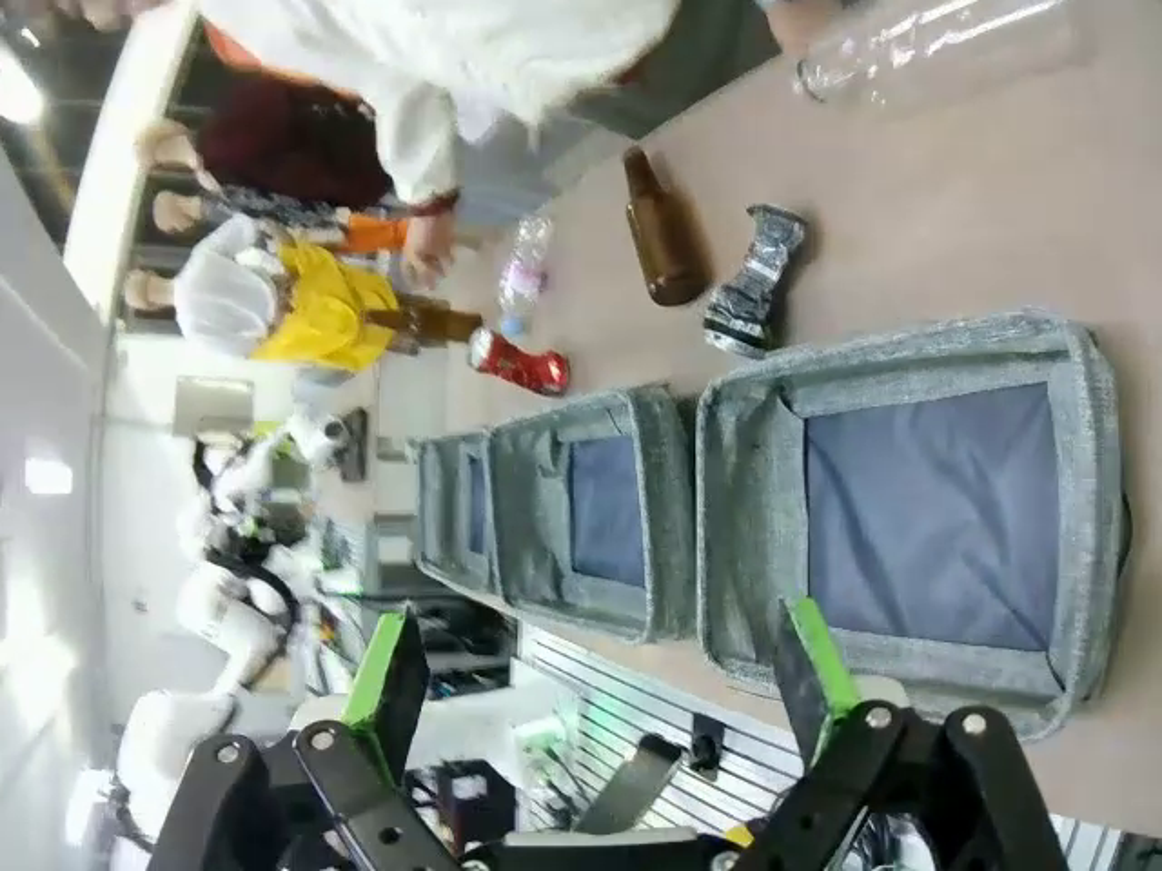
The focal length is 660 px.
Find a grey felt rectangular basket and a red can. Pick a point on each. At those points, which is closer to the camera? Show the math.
Grey felt rectangular basket: pixel (917, 479), depth ≈ 39.8 cm
Red can: pixel (541, 372), depth ≈ 80.6 cm
Comparison: 39.8 < 80.6
Answer: grey felt rectangular basket
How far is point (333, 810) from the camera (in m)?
0.084
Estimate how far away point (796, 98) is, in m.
0.504
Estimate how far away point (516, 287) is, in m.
0.877
